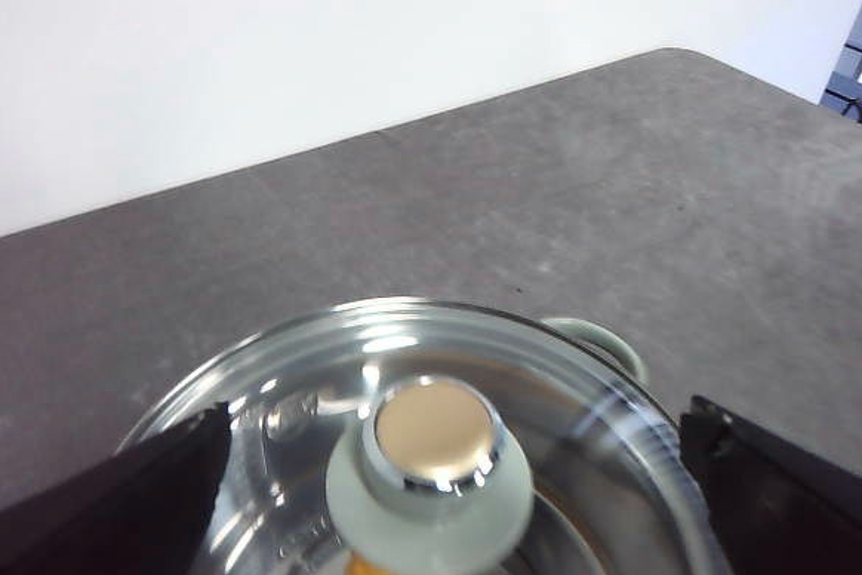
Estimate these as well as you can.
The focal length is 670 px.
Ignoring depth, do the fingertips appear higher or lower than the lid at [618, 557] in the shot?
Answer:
Higher
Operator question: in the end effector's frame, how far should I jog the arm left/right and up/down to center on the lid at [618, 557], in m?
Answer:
0.076m to the right; 0.165m down
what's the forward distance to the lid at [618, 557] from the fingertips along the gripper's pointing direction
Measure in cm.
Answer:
About 14.4cm
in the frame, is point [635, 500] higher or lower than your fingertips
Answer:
Lower
